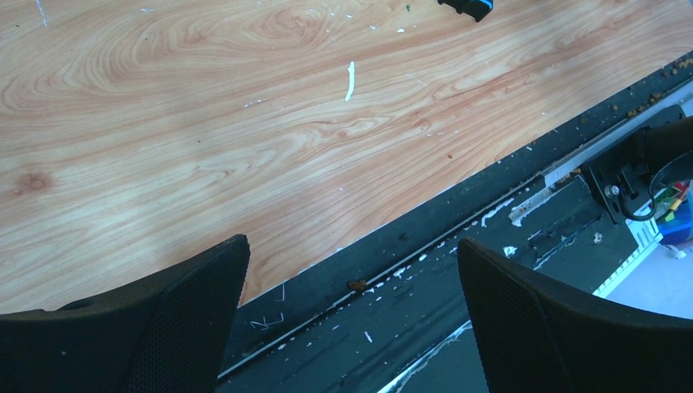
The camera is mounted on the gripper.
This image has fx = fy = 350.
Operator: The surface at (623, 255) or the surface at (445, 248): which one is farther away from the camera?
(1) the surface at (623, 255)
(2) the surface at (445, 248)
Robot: 1
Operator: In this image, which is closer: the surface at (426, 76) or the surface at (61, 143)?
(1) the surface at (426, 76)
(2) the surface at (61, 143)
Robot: 2
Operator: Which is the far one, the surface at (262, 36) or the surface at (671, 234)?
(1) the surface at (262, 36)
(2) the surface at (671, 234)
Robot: 2
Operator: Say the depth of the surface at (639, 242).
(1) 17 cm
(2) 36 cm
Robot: 2
